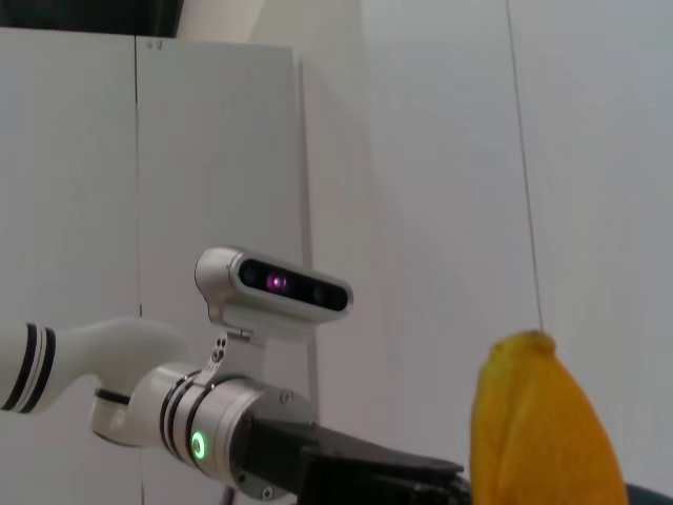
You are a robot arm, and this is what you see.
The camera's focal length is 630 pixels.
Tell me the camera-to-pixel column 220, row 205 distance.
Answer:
4.6 feet.
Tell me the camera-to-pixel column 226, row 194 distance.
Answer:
4.6 feet.
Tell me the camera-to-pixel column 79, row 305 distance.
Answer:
4.5 feet.
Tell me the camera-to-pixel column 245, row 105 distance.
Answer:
4.6 feet.
